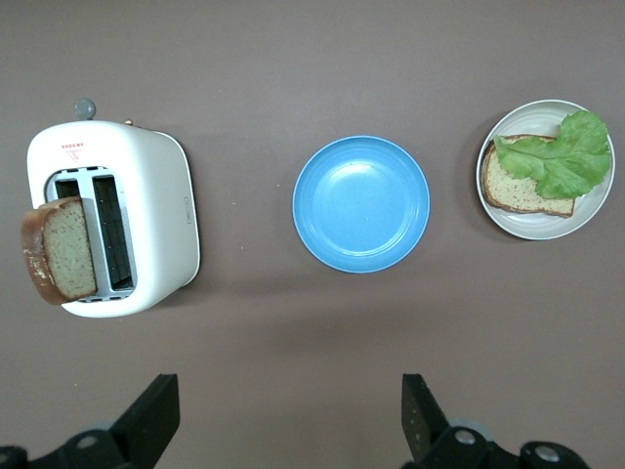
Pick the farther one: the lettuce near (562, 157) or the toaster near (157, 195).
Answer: the lettuce
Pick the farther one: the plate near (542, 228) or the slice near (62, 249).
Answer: the plate
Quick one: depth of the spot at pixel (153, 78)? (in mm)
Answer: 548 mm
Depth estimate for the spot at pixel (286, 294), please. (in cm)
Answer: 59.3 cm
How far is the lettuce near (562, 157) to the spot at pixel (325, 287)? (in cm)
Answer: 39.2 cm
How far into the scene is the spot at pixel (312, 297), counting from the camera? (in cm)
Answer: 59.4 cm
